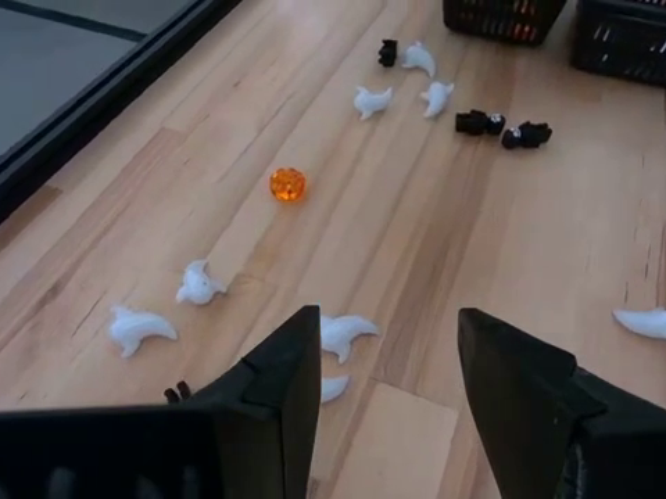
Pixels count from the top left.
(1) Measure how far the white ghost at [135, 326] is from the gripper's fingertips. Reply in plain English.
Solution: Measured from the fingertips, the white ghost at [135, 326] is 17.8cm away.
(2) Please state the horizontal and vertical adjustment that aligns the gripper's axis with the orange ball. Reply in plain English.
Solution: The alignment correction needed for the orange ball in the end effector's frame is 6.2cm left and 0.1cm up.
(3) How far in front of the end effector tip, along its axis, is the orange ball? Reply in plain English.
Solution: Along the gripper's pointing direction, the orange ball lies ahead of the fingertips by 18.7cm.
